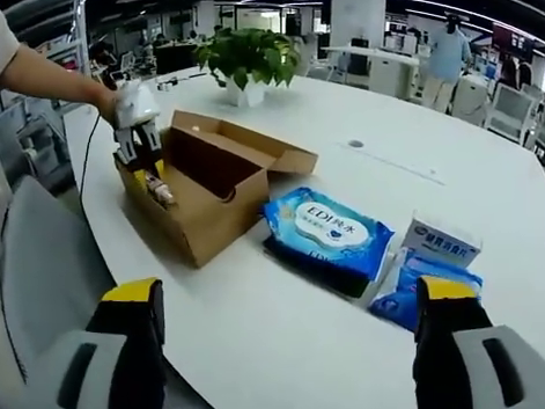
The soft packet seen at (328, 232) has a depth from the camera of 0.316 m.
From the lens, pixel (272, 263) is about 0.336 m away.
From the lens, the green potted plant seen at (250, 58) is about 0.679 m away.
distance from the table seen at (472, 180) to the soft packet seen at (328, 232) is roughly 0.450 m
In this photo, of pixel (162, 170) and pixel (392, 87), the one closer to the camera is pixel (162, 170).
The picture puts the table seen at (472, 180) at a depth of 0.452 m.
